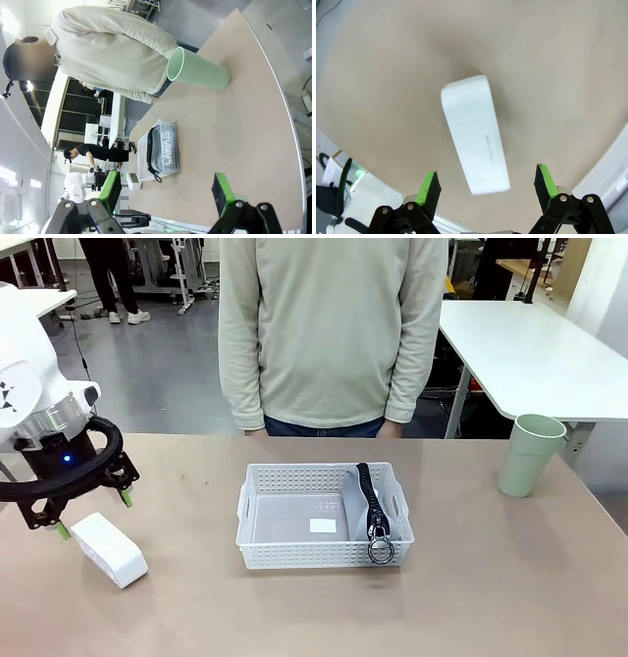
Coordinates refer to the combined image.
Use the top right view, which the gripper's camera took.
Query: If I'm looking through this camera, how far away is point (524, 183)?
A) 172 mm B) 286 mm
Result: B) 286 mm
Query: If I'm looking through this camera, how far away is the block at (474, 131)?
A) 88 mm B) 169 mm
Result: B) 169 mm
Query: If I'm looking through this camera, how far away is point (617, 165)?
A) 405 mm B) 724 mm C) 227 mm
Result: C) 227 mm
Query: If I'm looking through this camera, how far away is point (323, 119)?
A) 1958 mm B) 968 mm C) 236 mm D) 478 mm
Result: C) 236 mm
